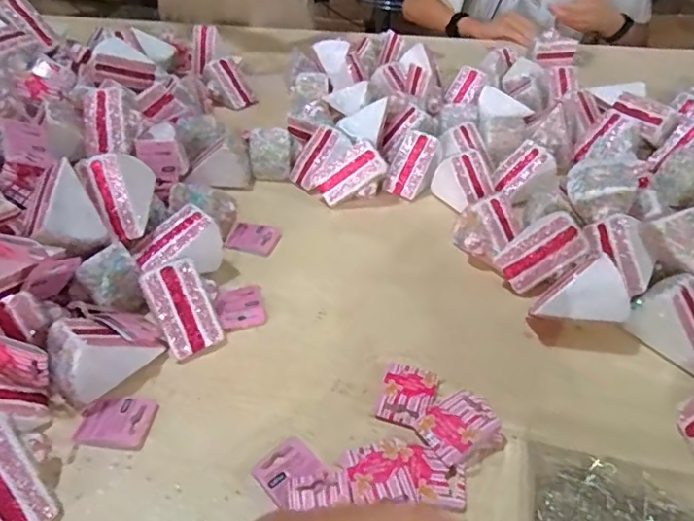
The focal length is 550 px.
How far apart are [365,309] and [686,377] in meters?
0.30

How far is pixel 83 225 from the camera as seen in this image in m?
0.48

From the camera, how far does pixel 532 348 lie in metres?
0.53

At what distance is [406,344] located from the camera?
0.53m

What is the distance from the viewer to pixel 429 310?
562 mm

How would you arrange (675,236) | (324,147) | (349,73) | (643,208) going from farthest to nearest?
(349,73)
(324,147)
(643,208)
(675,236)

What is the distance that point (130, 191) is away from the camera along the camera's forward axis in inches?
20.59

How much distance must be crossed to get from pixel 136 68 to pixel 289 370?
53.0cm

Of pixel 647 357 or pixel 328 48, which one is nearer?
pixel 647 357

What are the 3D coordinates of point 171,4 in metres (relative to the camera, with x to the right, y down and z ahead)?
(-0.360, -0.526, 1.127)

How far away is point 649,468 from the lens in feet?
1.41

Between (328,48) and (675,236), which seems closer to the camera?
(675,236)

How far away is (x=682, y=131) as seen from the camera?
30.21 inches

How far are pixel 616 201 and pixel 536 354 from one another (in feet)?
0.67

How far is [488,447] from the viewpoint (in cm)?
44.1

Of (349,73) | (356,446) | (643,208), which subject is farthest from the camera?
(349,73)

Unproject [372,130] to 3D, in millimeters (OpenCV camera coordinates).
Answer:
(34, -172, 728)

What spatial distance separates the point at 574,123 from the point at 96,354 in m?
0.69

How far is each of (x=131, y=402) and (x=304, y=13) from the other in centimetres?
100.3

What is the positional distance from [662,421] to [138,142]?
0.60 m

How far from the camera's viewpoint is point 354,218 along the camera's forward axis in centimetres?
67.4

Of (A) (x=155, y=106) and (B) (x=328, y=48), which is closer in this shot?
(A) (x=155, y=106)

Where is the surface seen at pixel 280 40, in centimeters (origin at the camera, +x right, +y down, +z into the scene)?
(-13.9, -46.0, 114.6)
